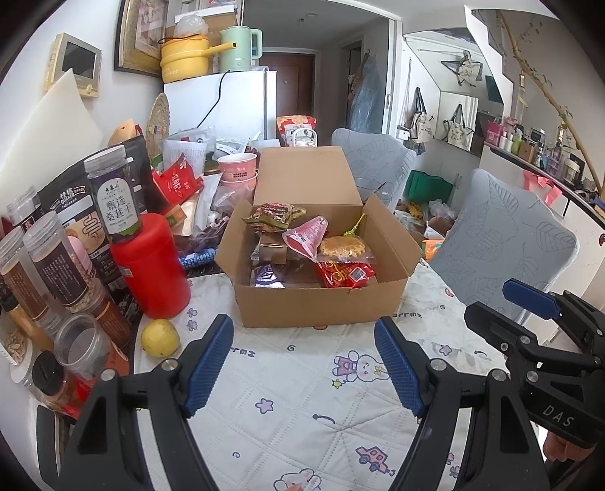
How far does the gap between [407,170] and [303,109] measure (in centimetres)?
350.3

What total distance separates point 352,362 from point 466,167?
218.7 cm

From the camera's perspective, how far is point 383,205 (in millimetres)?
397

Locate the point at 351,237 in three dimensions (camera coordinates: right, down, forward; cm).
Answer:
(9.9, -3.7, 45.5)

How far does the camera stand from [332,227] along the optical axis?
50.0 cm

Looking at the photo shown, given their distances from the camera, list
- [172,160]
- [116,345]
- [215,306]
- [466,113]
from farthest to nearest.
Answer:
1. [466,113]
2. [172,160]
3. [215,306]
4. [116,345]

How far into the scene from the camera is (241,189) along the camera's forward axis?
1.495 ft

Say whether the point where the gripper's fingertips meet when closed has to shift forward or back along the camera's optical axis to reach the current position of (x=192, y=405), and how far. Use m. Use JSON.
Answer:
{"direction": "back", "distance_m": 0.069}

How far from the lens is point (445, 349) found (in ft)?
0.93

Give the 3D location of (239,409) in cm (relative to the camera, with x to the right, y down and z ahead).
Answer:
(-7.4, 18.3, 22.5)

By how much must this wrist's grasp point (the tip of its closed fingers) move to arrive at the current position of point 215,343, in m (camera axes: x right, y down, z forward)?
(-0.037, 0.004, -0.039)

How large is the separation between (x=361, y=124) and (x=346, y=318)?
2098 mm

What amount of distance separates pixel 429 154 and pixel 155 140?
228.5 cm

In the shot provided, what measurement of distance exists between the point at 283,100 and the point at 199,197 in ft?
11.83

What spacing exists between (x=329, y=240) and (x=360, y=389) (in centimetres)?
27.2

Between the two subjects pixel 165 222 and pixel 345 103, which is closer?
pixel 165 222

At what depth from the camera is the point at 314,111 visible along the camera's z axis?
10.774ft

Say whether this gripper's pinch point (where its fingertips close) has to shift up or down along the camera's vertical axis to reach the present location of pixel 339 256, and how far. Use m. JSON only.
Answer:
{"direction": "up", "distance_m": 0.033}

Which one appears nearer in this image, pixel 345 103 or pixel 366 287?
pixel 366 287

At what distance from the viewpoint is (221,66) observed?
72.3 cm

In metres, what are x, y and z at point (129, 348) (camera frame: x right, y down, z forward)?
(-0.258, 0.140, 0.257)

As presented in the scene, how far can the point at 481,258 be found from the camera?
547mm

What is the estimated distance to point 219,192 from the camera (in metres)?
0.42

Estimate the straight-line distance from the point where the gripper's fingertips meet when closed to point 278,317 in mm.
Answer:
190

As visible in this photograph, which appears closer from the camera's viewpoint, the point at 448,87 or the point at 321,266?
the point at 321,266

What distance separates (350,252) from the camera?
396 millimetres

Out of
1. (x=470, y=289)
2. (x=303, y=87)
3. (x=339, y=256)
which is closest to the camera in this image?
(x=339, y=256)
